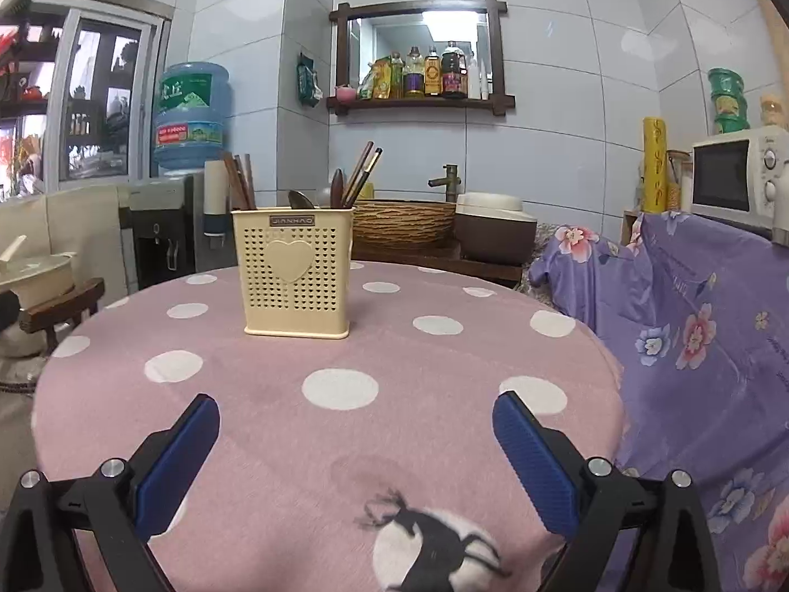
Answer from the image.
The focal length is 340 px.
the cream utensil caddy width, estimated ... 0.132m
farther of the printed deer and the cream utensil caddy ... the cream utensil caddy
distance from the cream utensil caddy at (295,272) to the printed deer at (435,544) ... 0.315m
